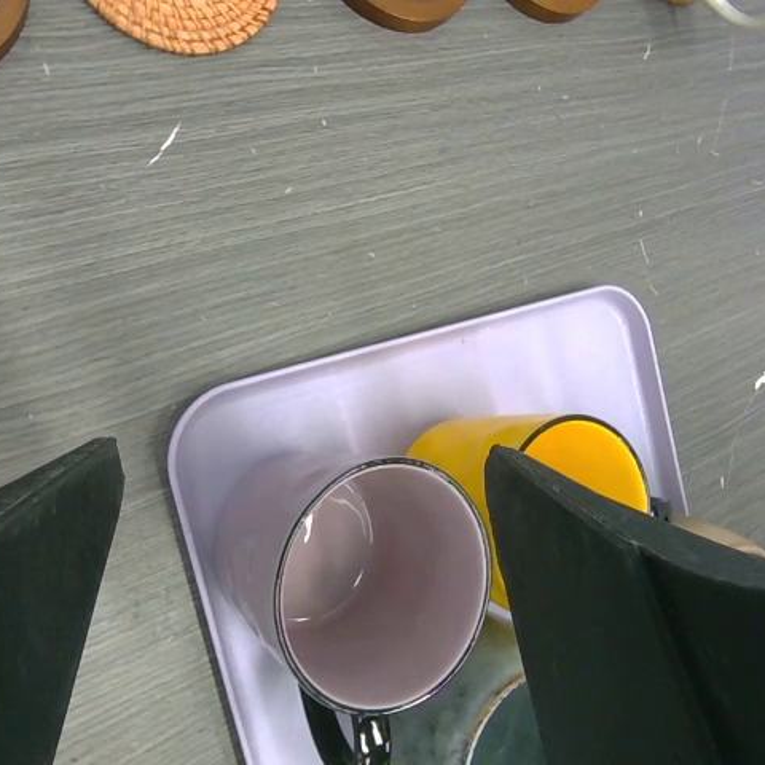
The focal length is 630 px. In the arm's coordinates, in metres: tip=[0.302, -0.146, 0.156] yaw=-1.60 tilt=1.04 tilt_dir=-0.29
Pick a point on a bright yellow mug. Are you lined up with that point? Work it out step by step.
Bright yellow mug: pixel (582, 447)
Where the gripper would land if lowered vertically: (181, 452)
Gap right in the picture ≈ 0.160 m
Gap up in the picture ≈ 0.004 m
Picture right, in the arm's axes = (cos(yaw), sin(yaw)) = (cos(-1.60), sin(-1.60)) = (-0.029, -1.000)
Picture up, in the arm's axes = (-sin(yaw), cos(yaw)) = (1.000, -0.029)
Move = gap right × picture right + gap up × picture up = 0.160 × (-0.029, -1.000) + 0.004 × (1.000, -0.029) = (-0.001, -0.160) m
New position = tip + move = (0.302, -0.146) + (-0.001, -0.160) = (0.301, -0.306) m
Distance to move = √((-0.001)² + (-0.160)²) = 0.160 m
Lined up (within 0.02 m)? 0.160 ≥ 0.02, so no
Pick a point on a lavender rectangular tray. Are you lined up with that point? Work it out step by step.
Lavender rectangular tray: pixel (574, 351)
Where the gripper would land if lowered vertically: (181, 452)
Gap right in the picture ≈ 0.236 m
Gap up in the picture ≈ 0.062 m
Picture right, in the arm's axes = (cos(yaw), sin(yaw)) = (cos(-1.60), sin(-1.60)) = (-0.029, -1.000)
Picture up, in the arm's axes = (-sin(yaw), cos(yaw)) = (1.000, -0.029)
Move = gap right × picture right + gap up × picture up = 0.236 × (-0.029, -1.000) + 0.062 × (1.000, -0.029) = (0.055, -0.238) m
New position = tip + move = (0.302, -0.146) + (0.055, -0.238) = (0.357, -0.384) m
Distance to move = √(0.055² + (-0.238)²) = 0.244 m
Lined up (within 0.02 m)? 0.244 ≥ 0.02, so no
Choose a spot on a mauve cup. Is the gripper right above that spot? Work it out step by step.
Mauve cup: pixel (354, 561)
Where the gripper would land if lowered vertically: (181, 452)
Gap right in the picture ≈ 0.085 m
Gap up in the picture ≈ -0.052 m
Picture right, in the arm's axes = (cos(yaw), sin(yaw)) = (cos(-1.60), sin(-1.60)) = (-0.029, -1.000)
Picture up, in the arm's axes = (-sin(yaw), cos(yaw)) = (1.000, -0.029)
Move = gap right × picture right + gap up × picture up = 0.085 × (-0.029, -1.000) + (-0.052) × (1.000, -0.029) = (-0.054, -0.083) m
New position = tip + move = (0.302, -0.146) + (-0.054, -0.083) = (0.248, -0.229) m
Distance to move = √((-0.054)² + (-0.083)²) = 0.099 m
Lined up (within 0.02 m)? 0.099 ≥ 0.02, so no
